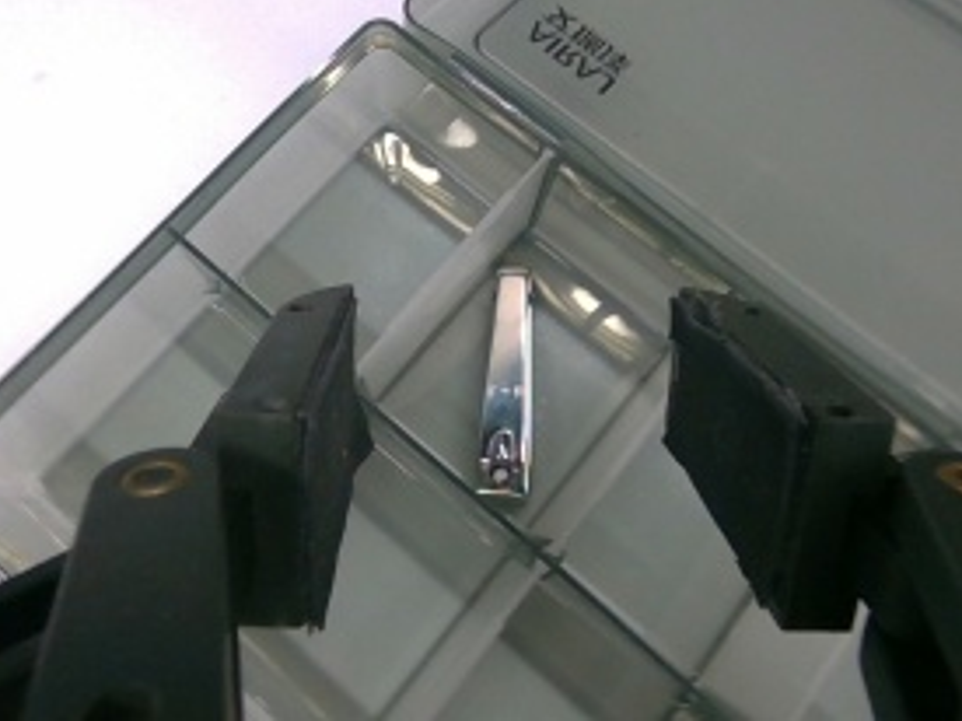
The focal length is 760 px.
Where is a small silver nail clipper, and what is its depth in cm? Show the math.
Location: (505, 435)
Edges: (503, 498), (514, 268)
Apparent span = √((514 - 503)² + (498 - 268)²) = 230 px
Real span ≈ 5.6 cm
Depth = focal length × real span / apparent span = 760 × 5.6 / 230 = 18.5 cm
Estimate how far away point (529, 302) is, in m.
0.19
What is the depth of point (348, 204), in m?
0.20
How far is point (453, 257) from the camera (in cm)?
17.5
